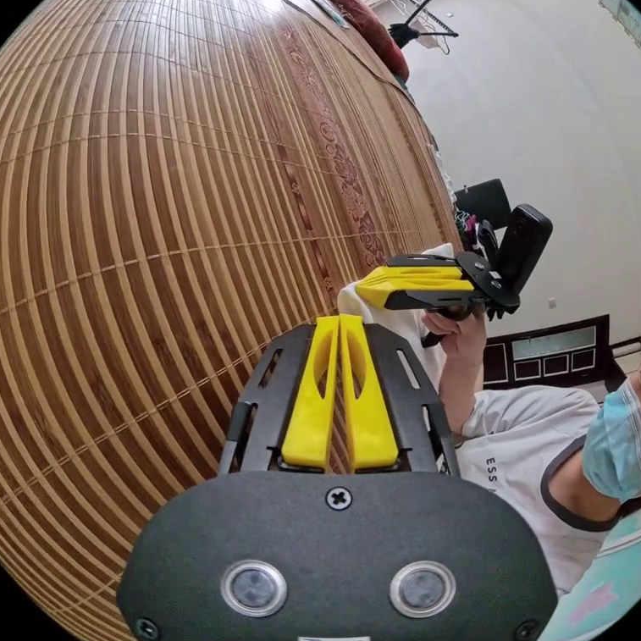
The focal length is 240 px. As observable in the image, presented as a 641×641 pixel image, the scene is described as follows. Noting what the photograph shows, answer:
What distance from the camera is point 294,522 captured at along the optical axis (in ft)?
0.137

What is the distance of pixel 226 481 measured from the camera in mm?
50

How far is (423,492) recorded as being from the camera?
45 mm

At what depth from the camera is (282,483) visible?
5.0 centimetres

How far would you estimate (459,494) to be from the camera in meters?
0.043

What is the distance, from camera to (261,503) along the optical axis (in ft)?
0.150

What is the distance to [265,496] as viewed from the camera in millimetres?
47

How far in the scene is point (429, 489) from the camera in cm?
4.6
